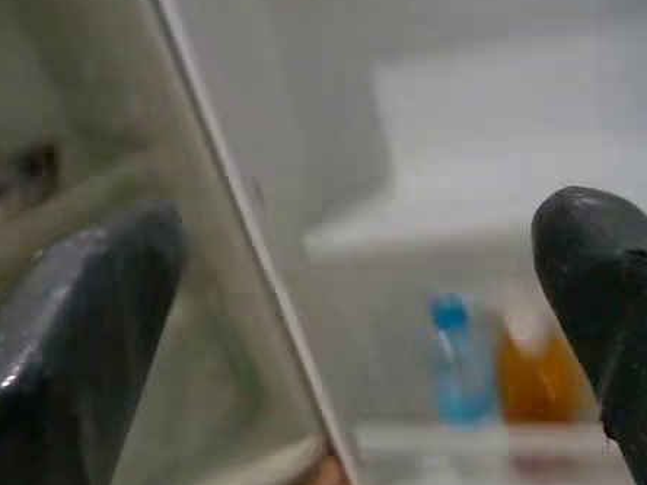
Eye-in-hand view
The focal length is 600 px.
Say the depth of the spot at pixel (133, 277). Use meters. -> about 0.078m
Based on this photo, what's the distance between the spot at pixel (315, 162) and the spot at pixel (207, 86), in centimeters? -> about 12.2cm
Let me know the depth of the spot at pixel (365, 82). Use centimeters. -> about 41.9cm
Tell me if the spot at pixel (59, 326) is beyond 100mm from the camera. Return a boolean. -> false
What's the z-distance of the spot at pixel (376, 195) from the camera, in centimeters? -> about 46.0cm
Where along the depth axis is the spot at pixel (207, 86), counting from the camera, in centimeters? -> about 35.5cm
